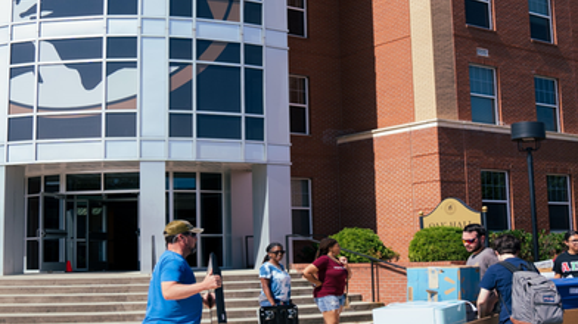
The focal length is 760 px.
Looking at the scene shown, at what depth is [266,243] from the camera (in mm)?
20273

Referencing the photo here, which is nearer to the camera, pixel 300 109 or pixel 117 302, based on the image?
pixel 117 302

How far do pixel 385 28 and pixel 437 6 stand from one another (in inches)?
77.0

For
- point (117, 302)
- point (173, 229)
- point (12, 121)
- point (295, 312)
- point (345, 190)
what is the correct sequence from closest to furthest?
point (173, 229), point (295, 312), point (117, 302), point (12, 121), point (345, 190)

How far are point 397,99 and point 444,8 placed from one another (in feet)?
9.92

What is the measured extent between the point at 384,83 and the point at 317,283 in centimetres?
1285

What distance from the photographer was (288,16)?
967 inches

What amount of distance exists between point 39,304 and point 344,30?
520 inches

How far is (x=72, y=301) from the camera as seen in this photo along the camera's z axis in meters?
16.3

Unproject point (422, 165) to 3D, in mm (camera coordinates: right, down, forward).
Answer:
(3820, 104, 21379)

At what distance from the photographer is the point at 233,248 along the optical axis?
72.0ft

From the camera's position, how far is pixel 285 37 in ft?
69.5

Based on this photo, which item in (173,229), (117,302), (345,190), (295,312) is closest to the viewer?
(173,229)

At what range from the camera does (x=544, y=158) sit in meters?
23.6

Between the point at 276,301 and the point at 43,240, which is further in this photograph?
the point at 43,240

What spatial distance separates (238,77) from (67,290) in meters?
7.01

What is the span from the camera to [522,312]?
20.7 feet

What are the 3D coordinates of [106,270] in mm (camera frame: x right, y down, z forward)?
(-5038, 3030, 21899)

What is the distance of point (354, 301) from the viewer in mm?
17660

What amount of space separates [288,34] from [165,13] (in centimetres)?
486

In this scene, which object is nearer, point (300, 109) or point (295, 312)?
point (295, 312)

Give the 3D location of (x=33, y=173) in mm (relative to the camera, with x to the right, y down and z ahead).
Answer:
(-7128, 306, 22205)

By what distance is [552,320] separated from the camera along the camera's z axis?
20.5 feet
